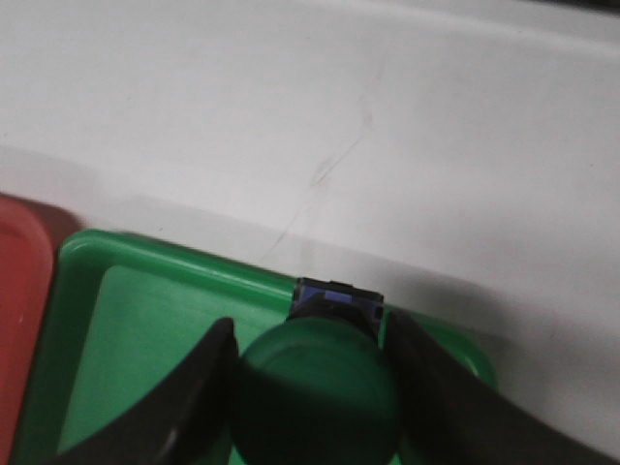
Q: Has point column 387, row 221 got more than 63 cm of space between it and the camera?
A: no
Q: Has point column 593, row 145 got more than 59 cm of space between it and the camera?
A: no
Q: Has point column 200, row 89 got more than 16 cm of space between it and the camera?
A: yes
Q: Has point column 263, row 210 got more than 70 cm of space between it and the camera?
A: no
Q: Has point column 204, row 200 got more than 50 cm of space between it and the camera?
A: no
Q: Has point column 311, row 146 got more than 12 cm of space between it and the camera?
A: yes
